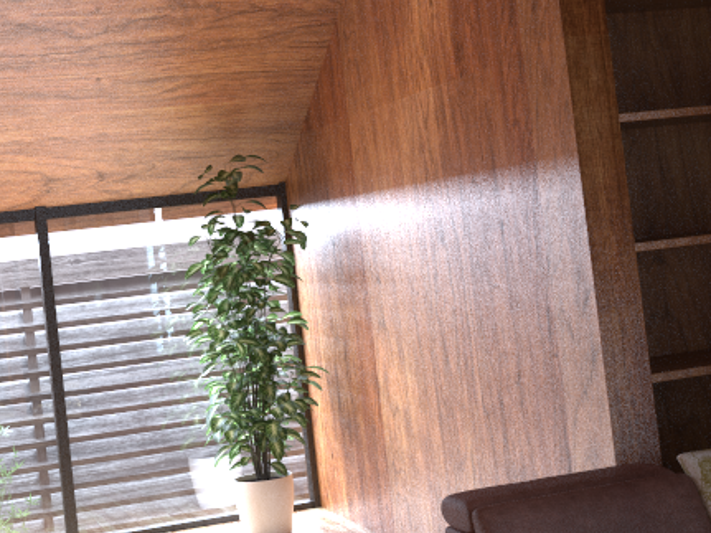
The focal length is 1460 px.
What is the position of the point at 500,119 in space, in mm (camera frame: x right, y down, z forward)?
(463, -471, 4684)

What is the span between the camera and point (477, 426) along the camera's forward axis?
5165mm

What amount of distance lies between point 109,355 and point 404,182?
197 centimetres

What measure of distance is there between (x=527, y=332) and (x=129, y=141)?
2435mm

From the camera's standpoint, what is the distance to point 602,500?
386 centimetres

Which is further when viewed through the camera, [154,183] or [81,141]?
[154,183]

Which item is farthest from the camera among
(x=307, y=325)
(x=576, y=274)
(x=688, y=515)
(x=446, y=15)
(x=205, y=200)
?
(x=307, y=325)

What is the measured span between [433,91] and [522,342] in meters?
1.00

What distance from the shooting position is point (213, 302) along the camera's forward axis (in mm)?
6604

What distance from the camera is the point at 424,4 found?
203 inches

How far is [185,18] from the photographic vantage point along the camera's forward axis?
581 centimetres

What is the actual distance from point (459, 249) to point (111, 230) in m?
2.26

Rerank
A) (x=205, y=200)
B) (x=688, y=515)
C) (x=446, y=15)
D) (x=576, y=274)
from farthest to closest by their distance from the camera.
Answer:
(x=205, y=200) → (x=446, y=15) → (x=576, y=274) → (x=688, y=515)

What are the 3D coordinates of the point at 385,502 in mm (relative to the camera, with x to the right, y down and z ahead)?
(120, 976, 6192)

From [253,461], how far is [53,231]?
4.58 feet

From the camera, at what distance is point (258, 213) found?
7.04m

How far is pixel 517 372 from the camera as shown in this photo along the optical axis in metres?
4.80

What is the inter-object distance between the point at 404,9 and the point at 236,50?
1.00 metres

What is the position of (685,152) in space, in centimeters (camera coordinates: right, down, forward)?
(108, -37, 482)

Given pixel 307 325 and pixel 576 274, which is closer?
pixel 576 274

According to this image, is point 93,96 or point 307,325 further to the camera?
point 307,325

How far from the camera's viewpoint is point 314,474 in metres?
7.08

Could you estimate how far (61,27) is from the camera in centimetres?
564
